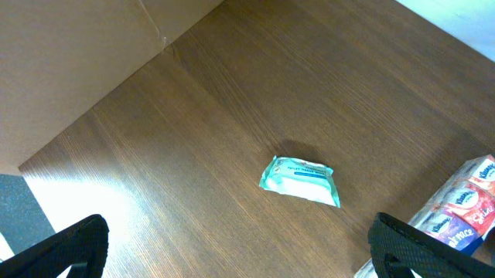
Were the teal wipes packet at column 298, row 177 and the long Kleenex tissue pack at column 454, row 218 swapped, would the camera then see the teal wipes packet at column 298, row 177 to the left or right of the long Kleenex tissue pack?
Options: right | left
right
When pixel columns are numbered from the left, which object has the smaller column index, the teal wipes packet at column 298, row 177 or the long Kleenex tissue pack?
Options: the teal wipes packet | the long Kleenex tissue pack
the teal wipes packet
